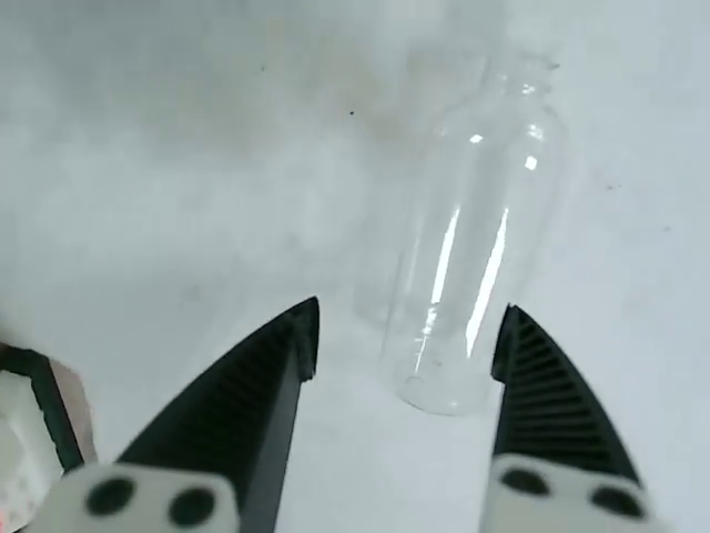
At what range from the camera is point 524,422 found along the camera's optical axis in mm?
93

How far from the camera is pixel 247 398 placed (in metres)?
0.098

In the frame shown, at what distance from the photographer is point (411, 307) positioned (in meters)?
0.188

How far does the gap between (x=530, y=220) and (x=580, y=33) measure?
0.061 m

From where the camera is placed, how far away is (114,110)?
0.152 meters

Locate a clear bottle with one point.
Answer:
[479, 250]

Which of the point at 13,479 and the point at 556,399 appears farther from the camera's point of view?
the point at 13,479

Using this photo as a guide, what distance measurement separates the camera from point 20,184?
0.157 metres

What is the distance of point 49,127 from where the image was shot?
15.1 centimetres

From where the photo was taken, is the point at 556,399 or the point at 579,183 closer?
the point at 556,399

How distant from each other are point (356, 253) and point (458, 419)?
0.087 m

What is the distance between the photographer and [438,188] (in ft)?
0.561

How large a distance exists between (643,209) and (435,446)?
0.125 meters

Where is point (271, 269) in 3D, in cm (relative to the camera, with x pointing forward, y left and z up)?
(17.6, 3.3, -0.1)

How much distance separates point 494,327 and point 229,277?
0.333ft

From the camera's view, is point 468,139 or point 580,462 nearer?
point 580,462

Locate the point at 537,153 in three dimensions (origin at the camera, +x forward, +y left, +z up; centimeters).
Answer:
(17.0, -5.9, 3.8)

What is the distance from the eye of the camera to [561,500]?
74 millimetres
